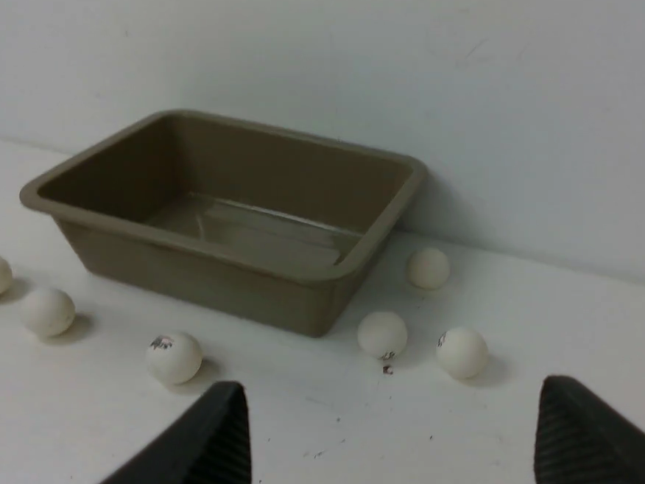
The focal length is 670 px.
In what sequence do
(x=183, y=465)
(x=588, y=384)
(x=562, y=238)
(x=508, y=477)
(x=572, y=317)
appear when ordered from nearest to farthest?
(x=183, y=465) < (x=508, y=477) < (x=588, y=384) < (x=572, y=317) < (x=562, y=238)

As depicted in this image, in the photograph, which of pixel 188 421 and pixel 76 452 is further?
pixel 76 452

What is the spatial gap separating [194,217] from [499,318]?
0.335 m

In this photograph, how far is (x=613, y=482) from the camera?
0.082 metres

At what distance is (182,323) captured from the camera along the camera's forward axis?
0.575 meters

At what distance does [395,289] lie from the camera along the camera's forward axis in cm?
61.3

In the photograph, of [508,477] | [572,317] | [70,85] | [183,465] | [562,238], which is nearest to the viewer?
[183,465]

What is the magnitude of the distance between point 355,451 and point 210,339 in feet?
0.540

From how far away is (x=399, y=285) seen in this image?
24.40 inches

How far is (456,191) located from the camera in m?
0.656

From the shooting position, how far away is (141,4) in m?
0.697

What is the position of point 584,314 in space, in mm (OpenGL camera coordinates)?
(234, -65, -582)

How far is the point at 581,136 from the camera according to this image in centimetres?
57.8

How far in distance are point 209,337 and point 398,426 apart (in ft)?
0.584

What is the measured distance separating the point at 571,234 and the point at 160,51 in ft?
1.501

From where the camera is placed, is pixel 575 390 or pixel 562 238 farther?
pixel 562 238

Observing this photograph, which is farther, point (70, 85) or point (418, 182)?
point (70, 85)

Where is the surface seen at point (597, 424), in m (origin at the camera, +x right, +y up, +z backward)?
(0.039, -0.026, -0.092)

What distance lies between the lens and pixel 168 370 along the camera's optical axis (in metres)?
0.495

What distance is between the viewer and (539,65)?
563 millimetres

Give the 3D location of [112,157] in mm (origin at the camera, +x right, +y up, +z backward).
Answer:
(-202, 81, -666)

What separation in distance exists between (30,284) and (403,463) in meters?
0.376
